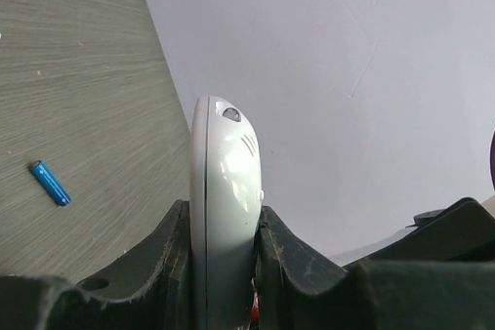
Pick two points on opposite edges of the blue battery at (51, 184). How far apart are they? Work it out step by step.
True size: about 4.6 cm
Edges: (33, 162), (68, 205)
Size in pixels = sqrt((68 - 33)^2 + (205 - 162)^2) = 55 px
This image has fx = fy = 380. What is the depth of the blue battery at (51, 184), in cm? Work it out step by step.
Distance from the camera = focal length * true size / size in pixels = 380 * 4.6 / 55 = 31.8 cm
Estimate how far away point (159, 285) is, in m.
0.07
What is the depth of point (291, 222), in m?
0.78
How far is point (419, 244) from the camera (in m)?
0.17
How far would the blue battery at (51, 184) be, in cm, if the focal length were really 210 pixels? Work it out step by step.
Distance from the camera = focal length * true size / size in pixels = 210 * 4.6 / 55 = 17.6 cm
